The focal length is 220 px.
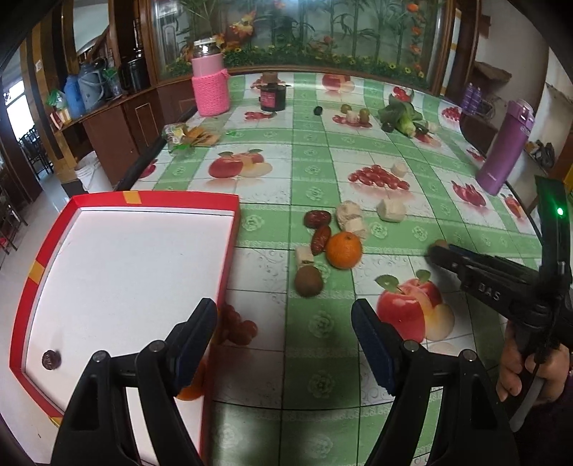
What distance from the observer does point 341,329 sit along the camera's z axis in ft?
0.530

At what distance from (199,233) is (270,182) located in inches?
4.31

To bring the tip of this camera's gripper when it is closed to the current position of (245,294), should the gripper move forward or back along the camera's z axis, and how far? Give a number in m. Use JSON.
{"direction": "forward", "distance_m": 0.049}

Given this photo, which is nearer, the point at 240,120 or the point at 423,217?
the point at 423,217

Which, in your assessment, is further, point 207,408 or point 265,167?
point 265,167

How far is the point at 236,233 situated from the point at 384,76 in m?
1.427

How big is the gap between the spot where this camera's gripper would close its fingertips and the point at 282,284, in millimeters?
55

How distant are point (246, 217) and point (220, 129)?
0.804ft

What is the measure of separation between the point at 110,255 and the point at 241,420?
0.205 metres

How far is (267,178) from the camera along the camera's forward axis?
10.67 inches

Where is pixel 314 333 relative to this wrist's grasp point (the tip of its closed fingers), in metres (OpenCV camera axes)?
(0.023, 0.036, 0.030)

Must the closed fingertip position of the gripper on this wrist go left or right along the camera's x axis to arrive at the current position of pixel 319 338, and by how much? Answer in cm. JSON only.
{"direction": "right", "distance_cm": 2.7}

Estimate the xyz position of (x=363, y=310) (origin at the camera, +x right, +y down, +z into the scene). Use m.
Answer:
(0.039, 0.033, 0.100)

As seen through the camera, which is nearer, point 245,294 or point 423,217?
point 245,294

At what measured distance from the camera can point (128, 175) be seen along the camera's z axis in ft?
0.919

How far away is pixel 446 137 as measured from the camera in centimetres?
43.1

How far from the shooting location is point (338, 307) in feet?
0.566

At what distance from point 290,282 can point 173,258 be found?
0.112 metres

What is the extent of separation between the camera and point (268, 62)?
0.962 metres

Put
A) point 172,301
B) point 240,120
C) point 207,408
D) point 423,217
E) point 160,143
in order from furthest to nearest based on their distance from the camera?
point 240,120 → point 160,143 → point 423,217 → point 172,301 → point 207,408

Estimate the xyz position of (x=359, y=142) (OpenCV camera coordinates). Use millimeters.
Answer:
(131, -175, 343)

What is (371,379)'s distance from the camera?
0.448ft

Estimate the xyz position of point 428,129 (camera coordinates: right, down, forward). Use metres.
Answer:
(0.365, -0.287, 0.417)

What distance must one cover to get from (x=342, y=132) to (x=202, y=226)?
0.310 metres

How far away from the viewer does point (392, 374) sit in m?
0.063

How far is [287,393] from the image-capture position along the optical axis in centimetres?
13.2

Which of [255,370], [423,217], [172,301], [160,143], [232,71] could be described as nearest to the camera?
[255,370]
